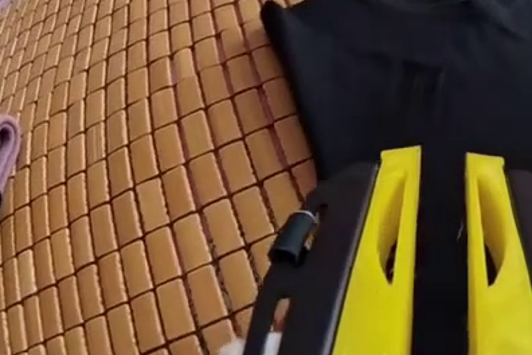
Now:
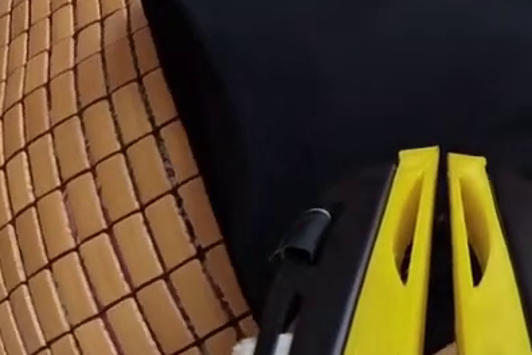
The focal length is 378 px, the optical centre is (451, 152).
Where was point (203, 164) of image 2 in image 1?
out of view
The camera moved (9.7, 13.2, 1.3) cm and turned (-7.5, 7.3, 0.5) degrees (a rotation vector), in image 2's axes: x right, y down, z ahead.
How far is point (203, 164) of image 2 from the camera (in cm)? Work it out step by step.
In image 1: out of view, so can't triangulate
Depth ≈ 18.3 cm
